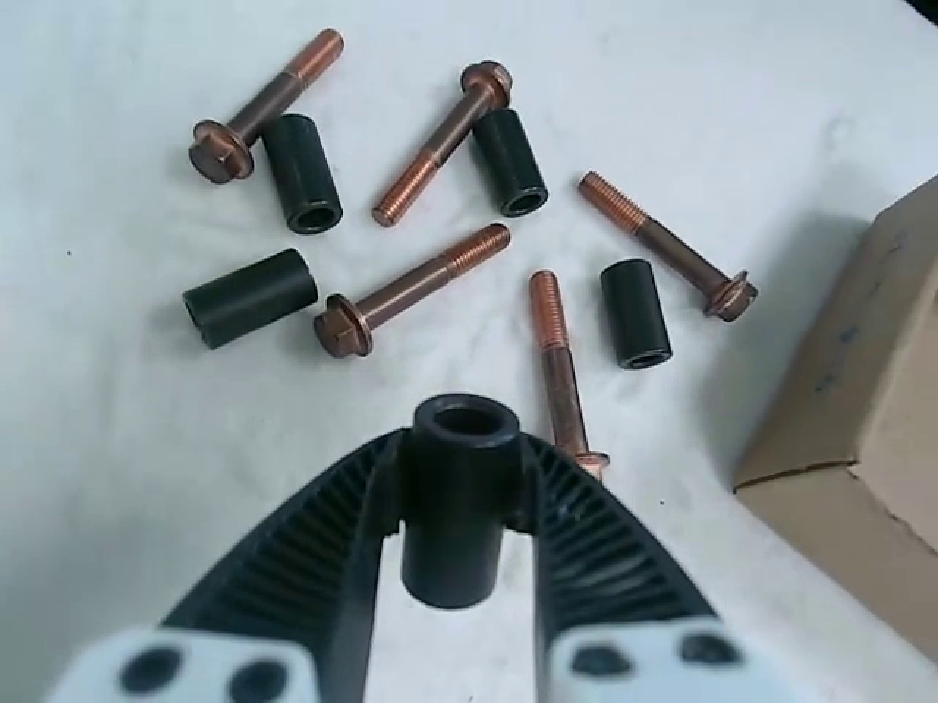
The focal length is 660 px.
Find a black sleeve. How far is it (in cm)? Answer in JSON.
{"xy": [460, 513], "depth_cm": 12.3}
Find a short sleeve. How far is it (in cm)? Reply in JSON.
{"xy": [636, 312], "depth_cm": 22.0}
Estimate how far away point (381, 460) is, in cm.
12.0
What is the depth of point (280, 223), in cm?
21.3
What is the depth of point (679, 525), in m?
0.213
